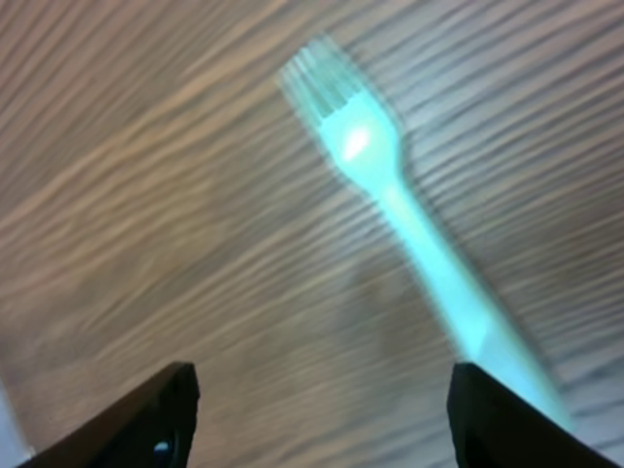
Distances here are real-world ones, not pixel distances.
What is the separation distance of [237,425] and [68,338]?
109mm

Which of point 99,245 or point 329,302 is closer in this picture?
point 329,302

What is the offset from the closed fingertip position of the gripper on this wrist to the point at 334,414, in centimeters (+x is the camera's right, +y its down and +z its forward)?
(0.9, 4.0, 8.0)

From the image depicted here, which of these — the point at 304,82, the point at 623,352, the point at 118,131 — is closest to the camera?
the point at 623,352

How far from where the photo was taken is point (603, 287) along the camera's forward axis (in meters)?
0.135

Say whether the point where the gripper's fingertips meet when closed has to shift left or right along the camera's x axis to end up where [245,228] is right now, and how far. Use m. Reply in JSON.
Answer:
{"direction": "left", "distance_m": 0.029}

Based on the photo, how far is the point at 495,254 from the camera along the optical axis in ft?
0.478

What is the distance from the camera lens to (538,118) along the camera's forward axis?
136 mm

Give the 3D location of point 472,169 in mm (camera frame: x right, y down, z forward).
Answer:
(56, -22, 146)

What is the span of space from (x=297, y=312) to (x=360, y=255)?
0.037m

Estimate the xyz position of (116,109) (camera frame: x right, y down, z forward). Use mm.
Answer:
(-93, -59, 200)

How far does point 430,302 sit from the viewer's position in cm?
15.5

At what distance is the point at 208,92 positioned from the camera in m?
0.180

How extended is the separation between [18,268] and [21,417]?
9.2cm

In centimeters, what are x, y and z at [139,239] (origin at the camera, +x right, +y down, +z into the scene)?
(-8.3, 0.3, 20.3)

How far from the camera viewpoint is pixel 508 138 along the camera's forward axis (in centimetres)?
14.0

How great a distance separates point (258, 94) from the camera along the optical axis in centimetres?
17.2

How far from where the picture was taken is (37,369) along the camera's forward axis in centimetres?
24.1

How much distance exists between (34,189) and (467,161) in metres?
0.218

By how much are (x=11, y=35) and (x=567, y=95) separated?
10.28 inches

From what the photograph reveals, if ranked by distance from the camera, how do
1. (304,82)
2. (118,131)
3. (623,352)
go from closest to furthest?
1. (623,352)
2. (304,82)
3. (118,131)

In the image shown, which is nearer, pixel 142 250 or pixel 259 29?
pixel 259 29

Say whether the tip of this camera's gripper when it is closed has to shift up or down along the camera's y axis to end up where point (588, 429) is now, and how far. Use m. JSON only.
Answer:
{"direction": "down", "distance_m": 0.032}

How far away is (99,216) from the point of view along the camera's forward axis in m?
0.211

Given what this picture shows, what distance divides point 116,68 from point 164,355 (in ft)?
0.454

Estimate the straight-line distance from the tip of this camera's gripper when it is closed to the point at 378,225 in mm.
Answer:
79

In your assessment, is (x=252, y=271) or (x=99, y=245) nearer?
(x=252, y=271)
